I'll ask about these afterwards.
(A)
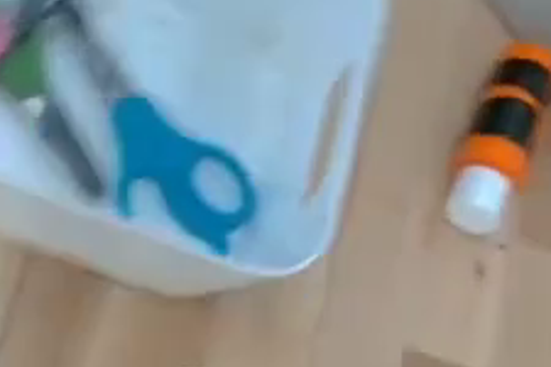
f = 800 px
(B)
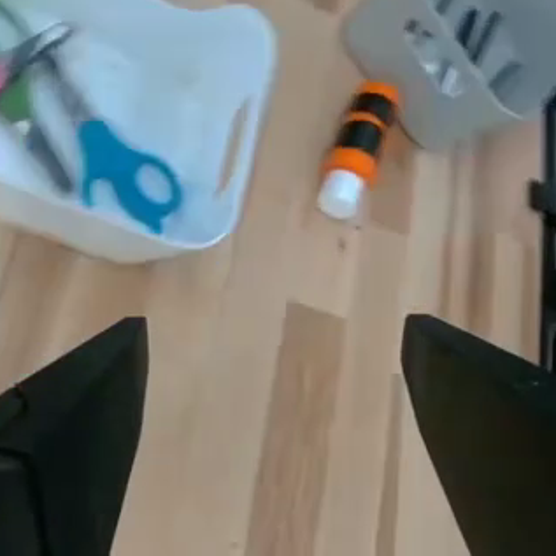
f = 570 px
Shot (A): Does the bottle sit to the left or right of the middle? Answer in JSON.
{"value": "right"}
